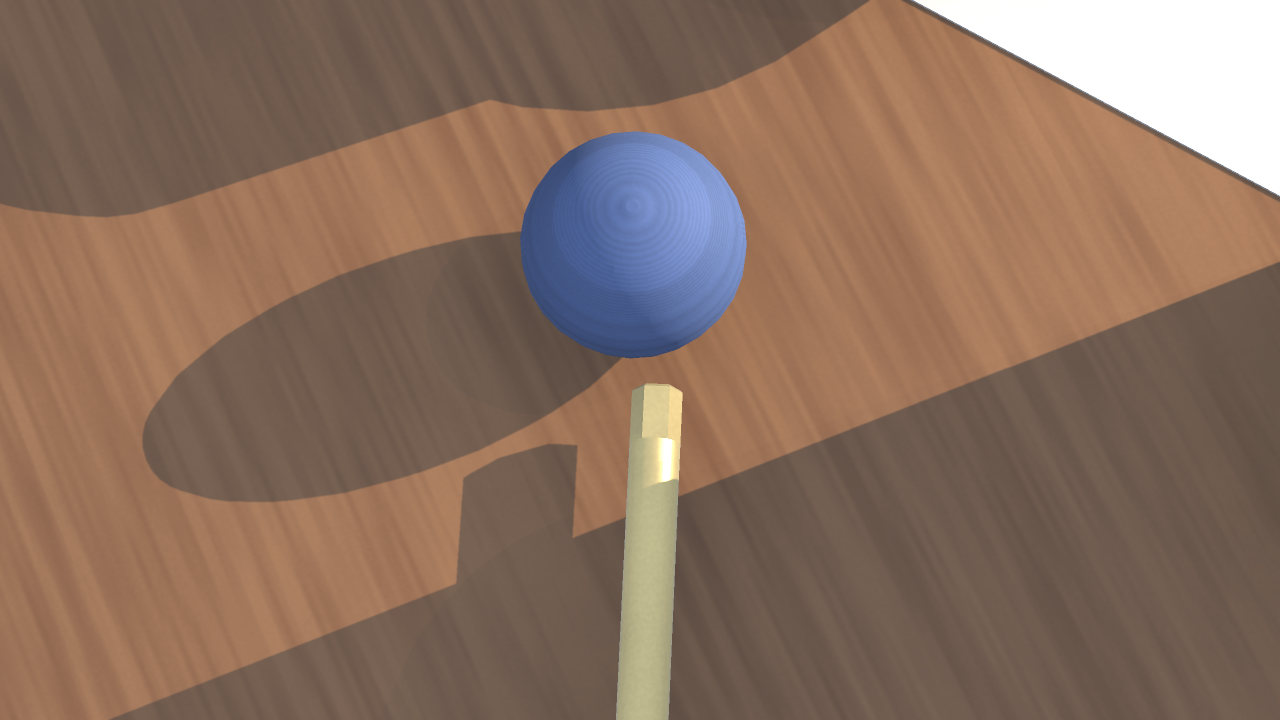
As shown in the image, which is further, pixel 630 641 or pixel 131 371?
pixel 131 371

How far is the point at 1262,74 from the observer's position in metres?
0.462

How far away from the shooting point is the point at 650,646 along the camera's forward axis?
1.366 feet

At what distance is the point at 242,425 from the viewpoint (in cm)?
44.5

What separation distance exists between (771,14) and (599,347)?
8.1 centimetres

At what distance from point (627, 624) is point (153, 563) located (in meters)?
0.087

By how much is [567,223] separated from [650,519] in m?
0.053

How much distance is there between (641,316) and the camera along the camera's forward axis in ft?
1.371

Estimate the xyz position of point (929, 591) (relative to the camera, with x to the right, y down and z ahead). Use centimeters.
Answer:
(5.1, 4.1, 43.5)

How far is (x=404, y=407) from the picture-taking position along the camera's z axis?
0.446 metres

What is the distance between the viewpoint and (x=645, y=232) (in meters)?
0.413

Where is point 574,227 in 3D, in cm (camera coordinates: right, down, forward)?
(-1.1, -2.2, 41.6)

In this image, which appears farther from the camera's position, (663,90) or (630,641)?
(663,90)

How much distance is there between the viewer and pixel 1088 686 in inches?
16.93

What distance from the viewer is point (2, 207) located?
0.458 metres

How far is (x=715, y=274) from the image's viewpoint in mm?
420

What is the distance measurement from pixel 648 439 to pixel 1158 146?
0.374ft

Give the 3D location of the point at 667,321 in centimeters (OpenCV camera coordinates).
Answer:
(0.5, -0.7, 42.0)

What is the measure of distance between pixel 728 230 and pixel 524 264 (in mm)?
36

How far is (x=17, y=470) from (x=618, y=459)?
108 mm
